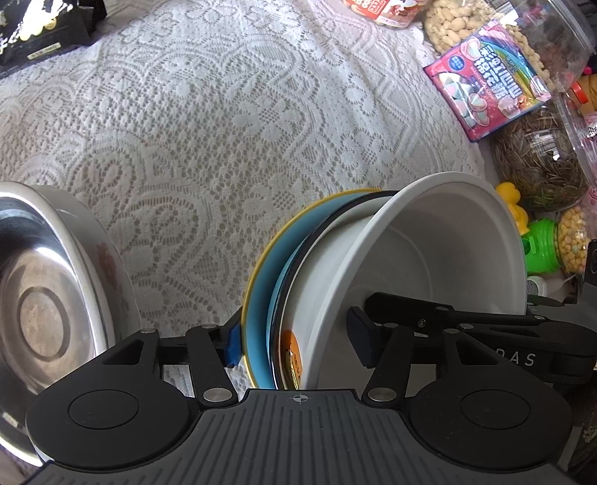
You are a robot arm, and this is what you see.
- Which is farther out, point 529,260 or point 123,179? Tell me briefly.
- The farther one is point 529,260.
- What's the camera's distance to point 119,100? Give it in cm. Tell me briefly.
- The camera is 18.6 centimeters from point 119,100.
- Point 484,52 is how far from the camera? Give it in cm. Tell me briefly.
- Around 22.7 centimeters.
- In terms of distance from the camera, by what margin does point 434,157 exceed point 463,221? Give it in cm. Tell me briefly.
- It's 14.3 centimeters farther away.
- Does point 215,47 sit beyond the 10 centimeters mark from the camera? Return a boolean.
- true
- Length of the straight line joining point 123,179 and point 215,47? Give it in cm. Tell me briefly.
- roughly 16.1 centimeters
